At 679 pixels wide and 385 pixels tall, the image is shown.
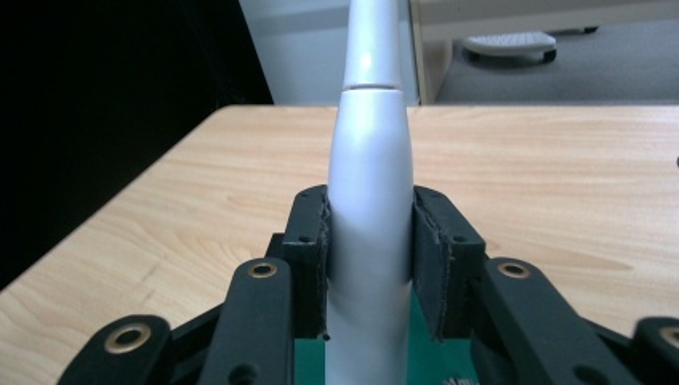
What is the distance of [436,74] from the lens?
156.0 cm

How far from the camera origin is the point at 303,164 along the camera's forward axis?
369 millimetres

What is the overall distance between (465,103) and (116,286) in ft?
4.82

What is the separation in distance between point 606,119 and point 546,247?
16.5 cm

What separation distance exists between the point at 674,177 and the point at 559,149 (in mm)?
75

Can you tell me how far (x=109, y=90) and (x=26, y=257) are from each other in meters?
0.52

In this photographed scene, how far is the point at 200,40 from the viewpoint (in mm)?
1197

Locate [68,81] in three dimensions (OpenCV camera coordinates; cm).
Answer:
(-74.0, -30.3, 94.3)

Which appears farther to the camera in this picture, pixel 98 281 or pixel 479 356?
pixel 98 281

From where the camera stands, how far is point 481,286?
0.07 metres

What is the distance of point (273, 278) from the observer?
0.220ft

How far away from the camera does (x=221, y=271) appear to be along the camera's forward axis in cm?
28.2

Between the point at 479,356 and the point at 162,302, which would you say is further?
the point at 162,302

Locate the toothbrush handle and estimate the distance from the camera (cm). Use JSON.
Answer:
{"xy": [369, 233], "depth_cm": 8.8}

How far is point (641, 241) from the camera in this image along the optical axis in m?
0.22

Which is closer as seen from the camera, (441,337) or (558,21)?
(441,337)

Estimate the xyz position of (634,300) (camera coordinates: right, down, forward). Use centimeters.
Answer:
(16.4, 6.0, 19.1)

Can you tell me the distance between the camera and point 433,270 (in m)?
0.08
